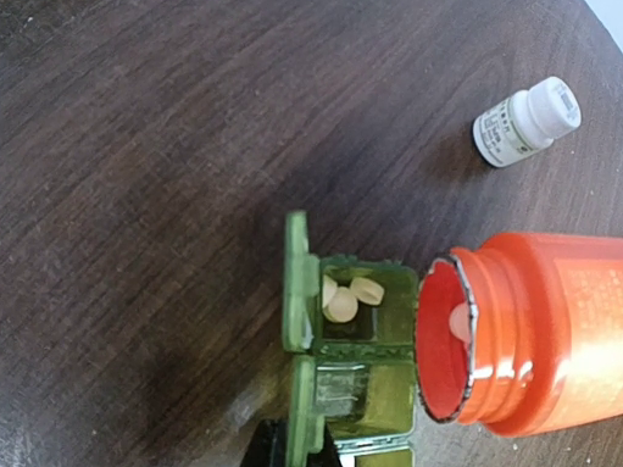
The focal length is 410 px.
- lateral correction for the orange bottle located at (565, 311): 5.7 cm to the right
- the orange bottle height off gripper centerline, wrist view: 4.1 cm up
